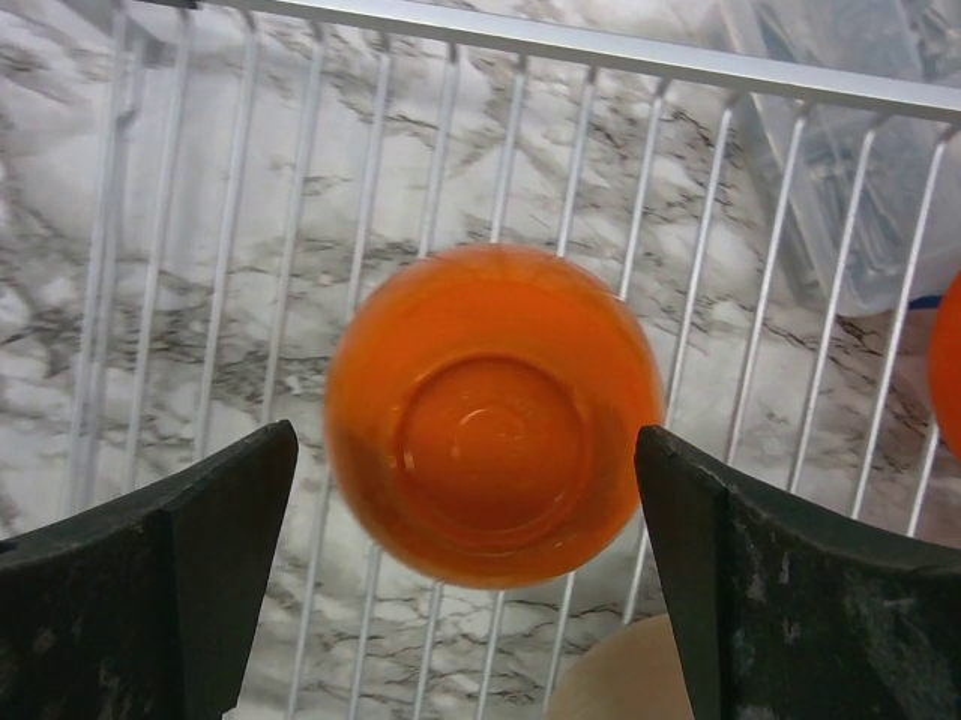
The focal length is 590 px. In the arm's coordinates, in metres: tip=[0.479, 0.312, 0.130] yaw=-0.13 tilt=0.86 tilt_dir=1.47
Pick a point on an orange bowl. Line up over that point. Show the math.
Orange bowl: pixel (496, 383)
Going straight down, the gripper lands at: (462, 439)
Offset right in the image ≈ 0.009 m
Offset up in the image ≈ 0.014 m
Image right, in the arm's axes = (cos(yaw), sin(yaw)) = (cos(-0.13), sin(-0.13)) = (0.992, -0.130)
Image up, in the arm's axes = (-sin(yaw), cos(yaw)) = (0.130, 0.992)
Move = offset right × image right + offset up × image up = 0.009 × (0.992, -0.130) + 0.014 × (0.130, 0.992) = (0.011, 0.013) m
New position = tip + move = (0.479, 0.312) + (0.011, 0.013) = (0.490, 0.325) m
Distance to move = √(0.011² + 0.013²) = 0.017 m
Already lined up (within 0.02 m)? 0.017 < 0.02, so yes
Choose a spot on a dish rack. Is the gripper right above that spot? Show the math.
Dish rack: pixel (395, 23)
Going straight down, the gripper lands at: (462, 439)
Offset right in the image ≈ -0.020 m
Offset up in the image ≈ 0.123 m
Image right, in the arm's axes = (cos(yaw), sin(yaw)) = (cos(-0.13), sin(-0.13)) = (0.992, -0.130)
Image up, in the arm's axes = (-sin(yaw), cos(yaw)) = (0.130, 0.992)
Move = offset right × image right + offset up × image up = -0.020 × (0.992, -0.130) + 0.123 × (0.130, 0.992) = (-0.004, 0.125) m
New position = tip + move = (0.479, 0.312) + (-0.004, 0.125) = (0.475, 0.437) m
Distance to move = √((-0.004)² + 0.125²) = 0.125 m
Lined up (within 0.02 m)? 0.125 ≥ 0.02, so no
